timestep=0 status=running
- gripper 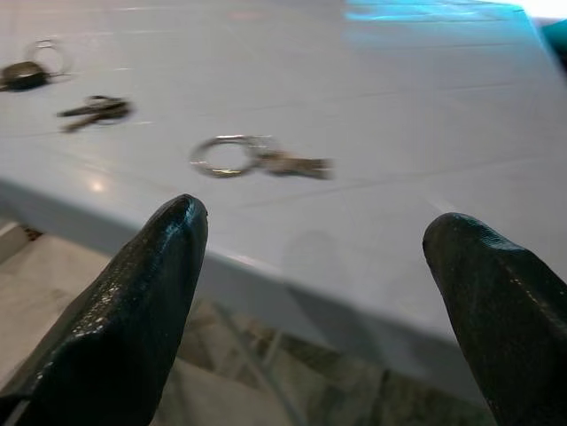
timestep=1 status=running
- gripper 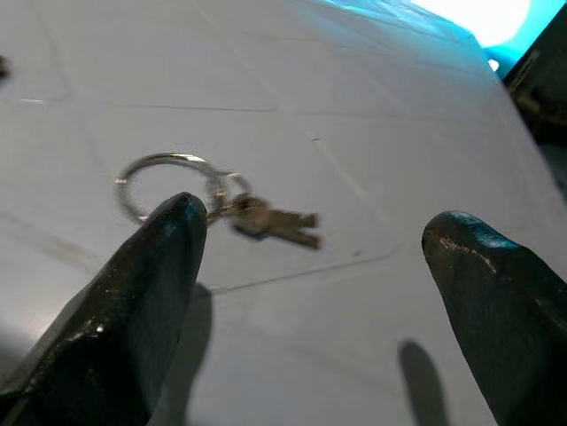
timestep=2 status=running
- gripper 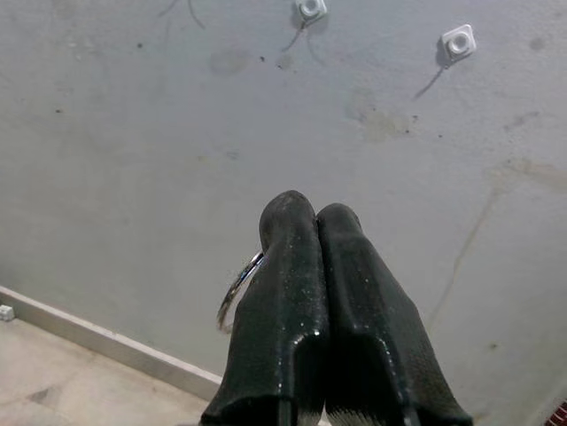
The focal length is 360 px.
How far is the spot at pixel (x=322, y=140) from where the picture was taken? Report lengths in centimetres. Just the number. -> 65.7
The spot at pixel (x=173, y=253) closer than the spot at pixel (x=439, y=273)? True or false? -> False.
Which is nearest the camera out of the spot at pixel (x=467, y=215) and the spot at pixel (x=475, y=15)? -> spot at pixel (x=475, y=15)
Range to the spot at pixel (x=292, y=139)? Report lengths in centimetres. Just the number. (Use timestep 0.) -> 24.1
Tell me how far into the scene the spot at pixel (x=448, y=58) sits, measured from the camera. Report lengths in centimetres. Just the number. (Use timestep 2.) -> 56.8
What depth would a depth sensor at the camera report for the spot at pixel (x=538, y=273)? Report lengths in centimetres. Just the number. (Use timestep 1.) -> 6.8
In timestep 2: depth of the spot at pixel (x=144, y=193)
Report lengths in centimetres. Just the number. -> 81.1
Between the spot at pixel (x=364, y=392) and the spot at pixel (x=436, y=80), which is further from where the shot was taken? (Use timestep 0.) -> spot at pixel (x=364, y=392)
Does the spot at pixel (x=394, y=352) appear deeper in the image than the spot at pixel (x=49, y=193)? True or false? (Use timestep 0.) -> False.
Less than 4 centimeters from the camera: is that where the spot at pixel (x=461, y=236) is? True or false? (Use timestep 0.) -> False.
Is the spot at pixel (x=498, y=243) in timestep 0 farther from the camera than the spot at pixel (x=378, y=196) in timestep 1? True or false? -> False.
